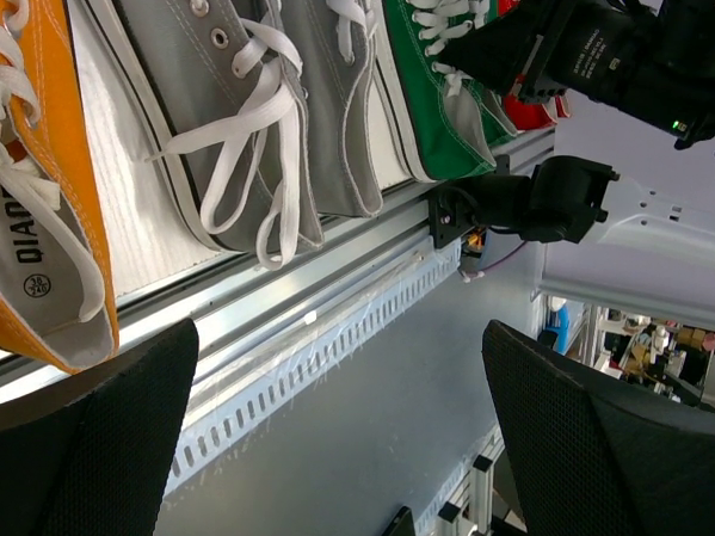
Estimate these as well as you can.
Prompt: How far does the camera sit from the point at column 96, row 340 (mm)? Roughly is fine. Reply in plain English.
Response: It's 190 millimeters away.

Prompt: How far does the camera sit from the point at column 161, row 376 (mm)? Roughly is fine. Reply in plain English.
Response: It's 113 millimeters away.

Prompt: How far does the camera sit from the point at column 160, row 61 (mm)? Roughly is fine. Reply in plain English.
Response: It's 225 millimeters away.

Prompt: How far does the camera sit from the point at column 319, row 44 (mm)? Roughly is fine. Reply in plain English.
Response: It's 268 millimeters away.

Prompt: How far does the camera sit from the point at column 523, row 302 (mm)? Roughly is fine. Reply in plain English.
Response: It's 827 millimeters away.

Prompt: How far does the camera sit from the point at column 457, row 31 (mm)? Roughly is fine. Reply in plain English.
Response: It's 387 millimeters away.

